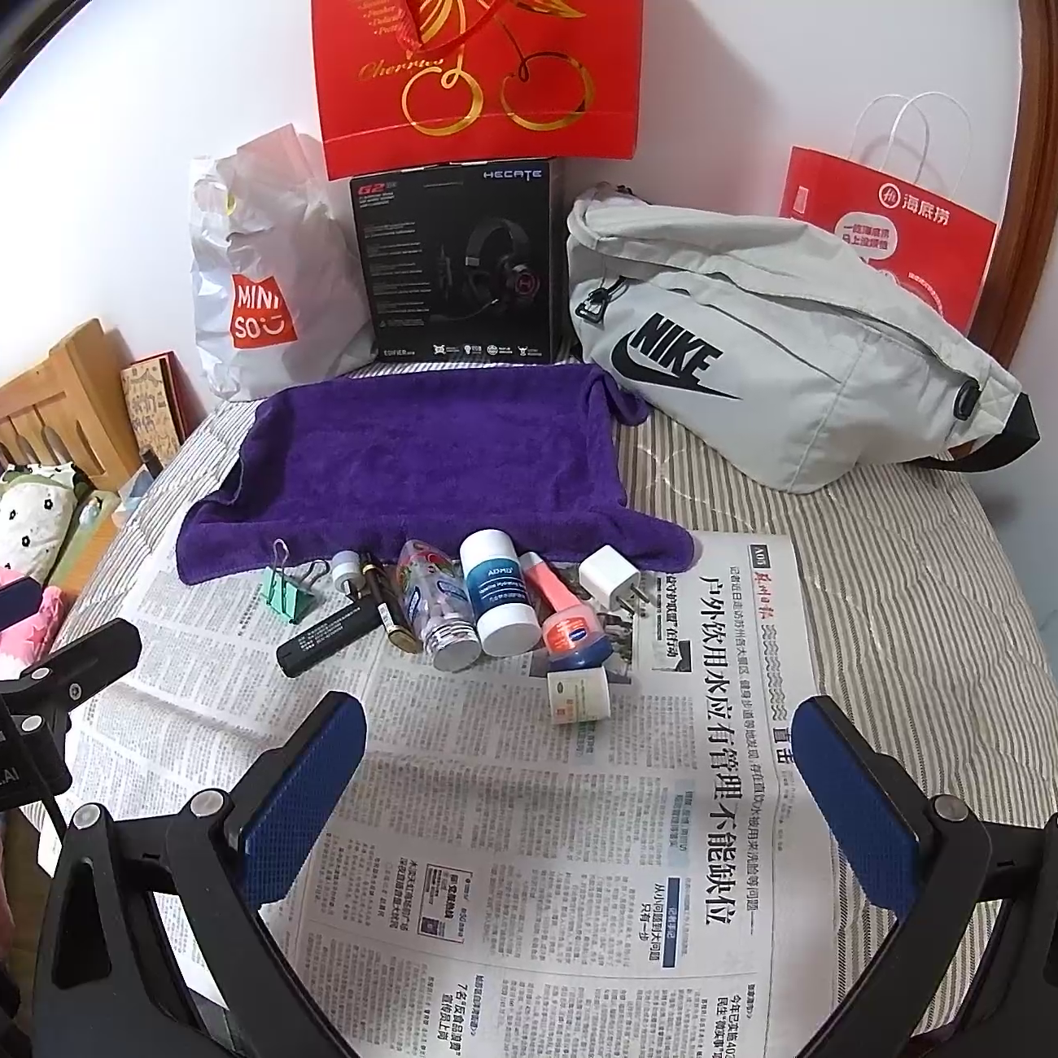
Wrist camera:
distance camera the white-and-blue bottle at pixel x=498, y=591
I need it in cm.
28.5 centimeters.
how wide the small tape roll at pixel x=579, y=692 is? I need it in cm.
3.1 centimeters.
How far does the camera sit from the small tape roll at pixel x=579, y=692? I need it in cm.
25.2 centimeters.
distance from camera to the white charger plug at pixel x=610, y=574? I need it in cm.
30.6 centimeters.
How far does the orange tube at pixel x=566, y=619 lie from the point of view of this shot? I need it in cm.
28.1 centimeters.
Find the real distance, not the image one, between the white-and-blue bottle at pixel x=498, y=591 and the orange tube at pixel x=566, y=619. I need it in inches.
1.7 inches.
